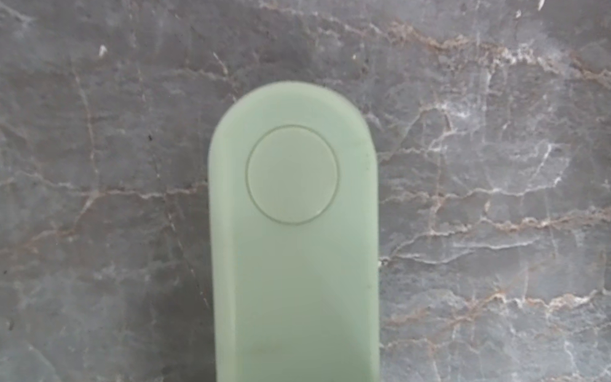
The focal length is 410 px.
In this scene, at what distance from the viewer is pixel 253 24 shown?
0.098 metres

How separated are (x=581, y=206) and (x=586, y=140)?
1.7cm

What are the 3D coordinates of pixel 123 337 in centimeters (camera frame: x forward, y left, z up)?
(9.6, 4.3, -3.2)

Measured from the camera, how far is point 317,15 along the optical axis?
100 millimetres

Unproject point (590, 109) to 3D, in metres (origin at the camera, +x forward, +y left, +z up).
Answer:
(0.113, -0.077, 0.021)

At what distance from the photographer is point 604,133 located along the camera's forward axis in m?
0.114

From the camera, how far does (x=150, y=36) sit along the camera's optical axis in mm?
95

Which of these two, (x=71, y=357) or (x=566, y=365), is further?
(x=566, y=365)

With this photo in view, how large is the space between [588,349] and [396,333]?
5.7 cm

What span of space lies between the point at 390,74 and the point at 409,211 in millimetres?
32

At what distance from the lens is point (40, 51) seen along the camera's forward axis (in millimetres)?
91

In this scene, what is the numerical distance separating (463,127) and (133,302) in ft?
0.299

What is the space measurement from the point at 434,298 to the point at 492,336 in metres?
0.020

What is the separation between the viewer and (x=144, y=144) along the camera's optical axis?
0.313 ft

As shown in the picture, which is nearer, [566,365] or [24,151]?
[24,151]

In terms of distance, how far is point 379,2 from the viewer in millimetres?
102

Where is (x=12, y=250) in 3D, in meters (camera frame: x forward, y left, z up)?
(0.092, 0.066, -0.013)

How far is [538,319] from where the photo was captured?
0.113m

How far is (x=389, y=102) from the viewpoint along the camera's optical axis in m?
0.104

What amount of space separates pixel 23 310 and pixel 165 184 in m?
0.041
